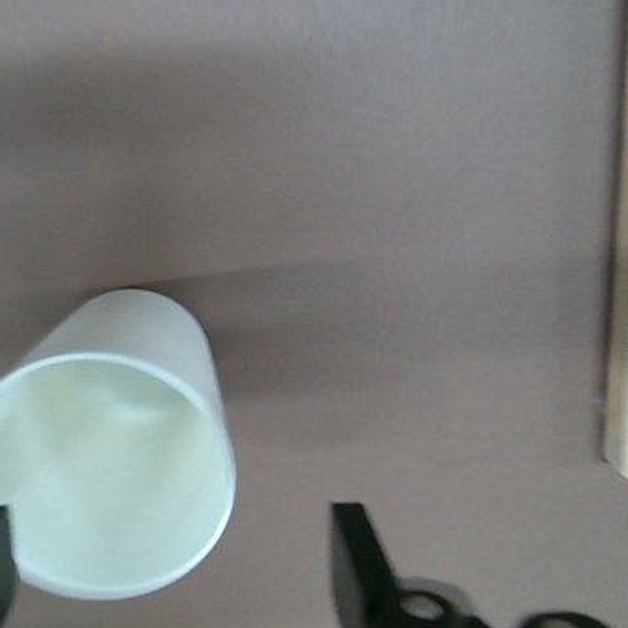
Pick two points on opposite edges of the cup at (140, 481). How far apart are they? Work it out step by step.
Real span ≈ 7.2 cm
Endpoints: (20, 361), (209, 550)
Apparent span = √((209 − 20)² + (550 − 361)²) = 267 px
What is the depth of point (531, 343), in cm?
25.7
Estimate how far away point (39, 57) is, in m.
0.23
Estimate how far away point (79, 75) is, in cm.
23.3
